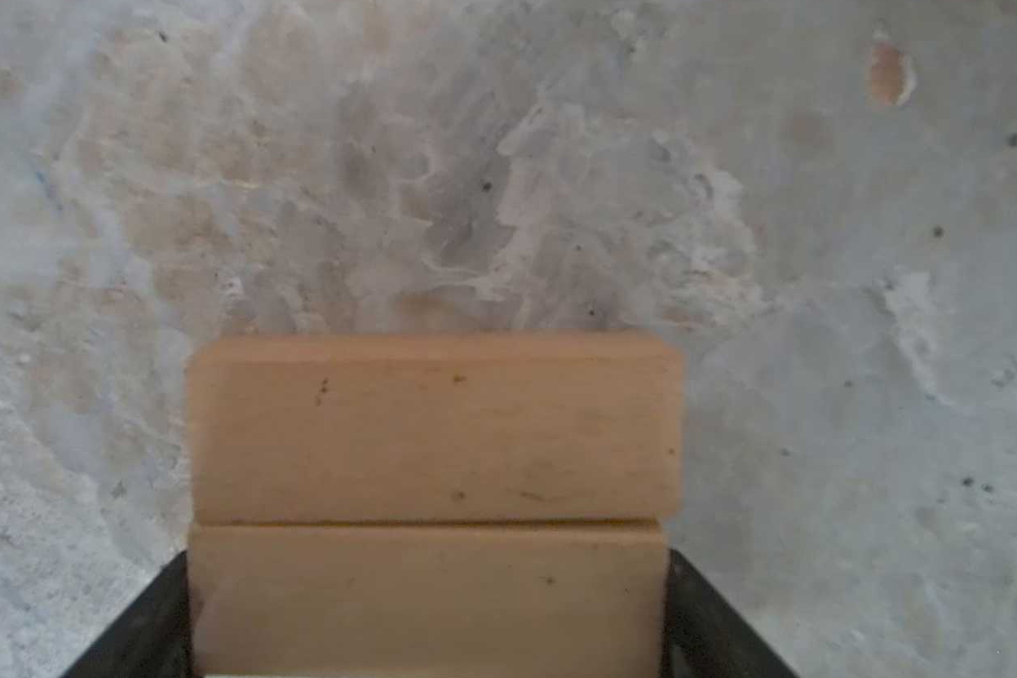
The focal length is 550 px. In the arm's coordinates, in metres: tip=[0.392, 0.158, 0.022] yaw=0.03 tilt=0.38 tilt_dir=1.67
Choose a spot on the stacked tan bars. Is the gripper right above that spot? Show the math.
Stacked tan bars: at (435, 427)
Going straight down, the gripper lands at: (420, 582)
Gap right in the picture: about 0.002 m
Gap up in the picture: about 0.029 m
Picture right, in the arm's axes = (cos(yaw), sin(yaw)) = (cos(0.03), sin(0.03)) = (1.000, 0.030)
Picture up, in the arm's axes = (-sin(yaw), cos(yaw)) = (-0.030, 1.000)
Move = gap right * picture right + gap up * picture up = 0.002 * (1.000, 0.030) + 0.029 * (-0.030, 1.000) = (0.001, 0.029) m
Goal = tip + move = (0.392, 0.158) + (0.001, 0.029) = (0.393, 0.187) m
Distance to move = sqrt(0.001^2 + 0.029^2) = 0.029 m
Lined up (within 0.02 m)? 0.029 >= 0.02, so no
